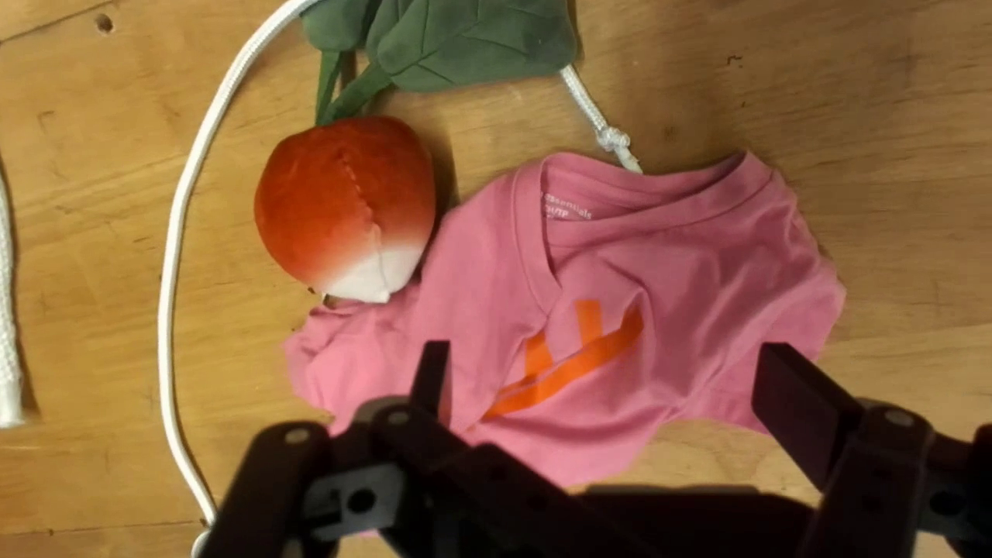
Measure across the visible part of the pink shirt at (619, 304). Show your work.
Real span ≈ 25.3 cm
Edge pixels: (297, 395), (818, 249)
Span in pixels = sqrt((818 - 297)^2 + (395 - 249)^2) = 541 px
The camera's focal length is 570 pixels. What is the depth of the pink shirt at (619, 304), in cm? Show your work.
Distance from the camera = focal length * real span / span in pixels = 570 * 25.3 / 541 = 26.7 cm
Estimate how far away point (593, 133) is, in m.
0.255
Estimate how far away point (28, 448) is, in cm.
39.4
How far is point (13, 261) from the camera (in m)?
0.346
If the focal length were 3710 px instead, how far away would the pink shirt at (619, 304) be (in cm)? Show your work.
Distance from the camera = focal length * real span / span in pixels = 3710 * 25.3 / 541 = 173.5 cm
